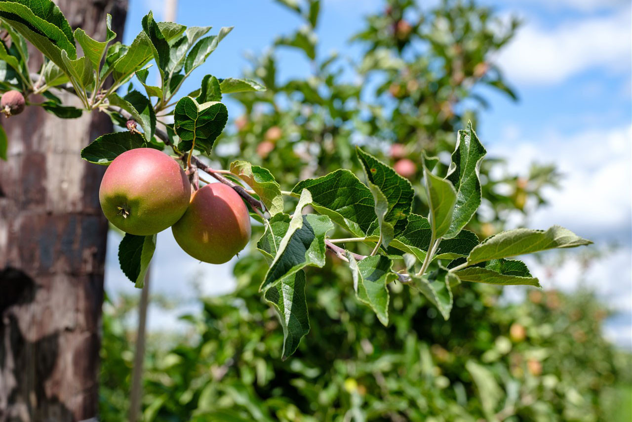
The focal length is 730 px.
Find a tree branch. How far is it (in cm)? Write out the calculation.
Position in the image: (208, 169)
Endpoints: (119, 108), (264, 209)
Apparent span = sqrt((264 - 119)^2 + (209 - 108)^2) = 177 px
Real span ≈ 13.1 cm
Depth = focal length * real span / apparent span = 730 * 13.1 / 177 = 54.0 cm
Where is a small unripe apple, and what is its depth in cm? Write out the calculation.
Position in the image: (144, 191)
Endpoints: (98, 199), (190, 184)
Apparent span = sqrt((190 - 98)^2 + (199 - 184)^2) = 93 px
Real span ≈ 6.3 cm
Depth = focal length * real span / apparent span = 730 * 6.3 / 93 = 49.5 cm
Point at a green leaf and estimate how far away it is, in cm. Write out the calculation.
Position in the image: (523, 243)
Endpoints: (470, 252), (590, 241)
Apparent span = sqrt((590 - 470)^2 + (252 - 241)^2) = 121 px
Real span ≈ 7.3 cm
Depth = focal length * real span / apparent span = 730 * 7.3 / 121 = 44.0 cm
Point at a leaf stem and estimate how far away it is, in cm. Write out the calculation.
Position in the image: (350, 239)
Endpoints: (329, 240), (374, 240)
Apparent span = 374 - 329 = 45 px
Real span ≈ 3.0 cm
Depth = focal length * real span / apparent span = 730 * 3.0 / 45 = 48.7 cm
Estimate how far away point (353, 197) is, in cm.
49.8
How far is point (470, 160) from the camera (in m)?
0.466
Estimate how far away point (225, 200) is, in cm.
52.8
